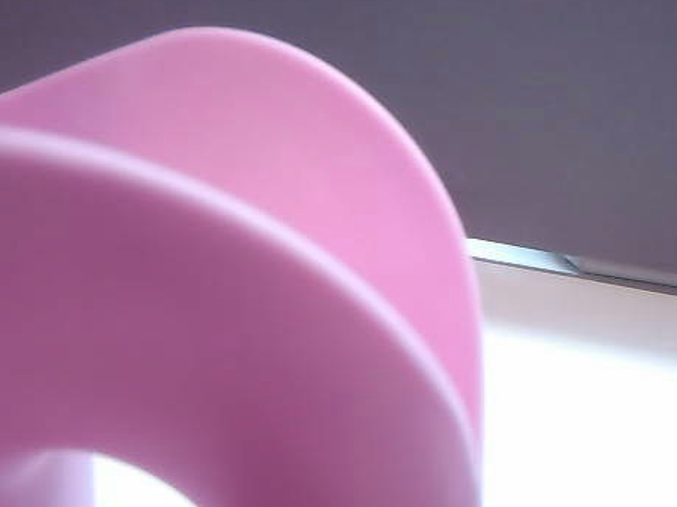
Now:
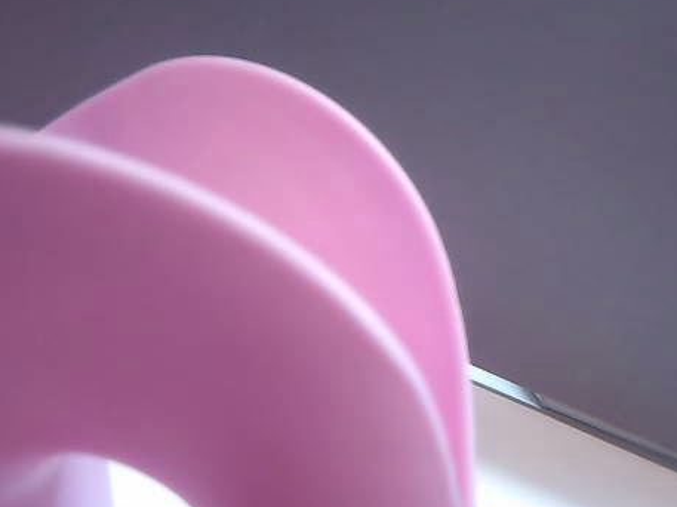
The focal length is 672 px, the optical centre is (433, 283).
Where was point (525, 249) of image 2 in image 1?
[523, 92]
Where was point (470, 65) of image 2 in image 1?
out of view
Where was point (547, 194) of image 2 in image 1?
[532, 21]
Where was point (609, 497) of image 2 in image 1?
[669, 338]
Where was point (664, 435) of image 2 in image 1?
out of view
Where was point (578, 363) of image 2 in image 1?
[608, 208]
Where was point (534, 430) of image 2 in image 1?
[576, 293]
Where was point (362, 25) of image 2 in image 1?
out of view
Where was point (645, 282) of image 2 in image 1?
[659, 93]
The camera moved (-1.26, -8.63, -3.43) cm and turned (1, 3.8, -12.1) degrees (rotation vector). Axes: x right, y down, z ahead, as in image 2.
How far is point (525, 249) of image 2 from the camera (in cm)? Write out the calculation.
Same point in image 1: (523, 92)
Lens distortion: small
With the camera's turn undone = (523, 92) rotated by (-1, -3.8, 12.1) degrees = (514, 124)
Disparity in y = 124 - 249 = -125 px
Pixels from centre = 124 - 283 = -159 px
Depth = (focal length * move down - pixels from centre * move ahead) / disparity = (672 * (-8.63) - (-159) * (-3.43)) / (-125) = (-5799.36 - 545.37) / (-125) = -6344.73 / (-125) = 50.8 cm
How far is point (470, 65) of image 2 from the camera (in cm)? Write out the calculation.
Same point in image 1: out of view, so can't triangulate
Depth ~ 46.1 cm
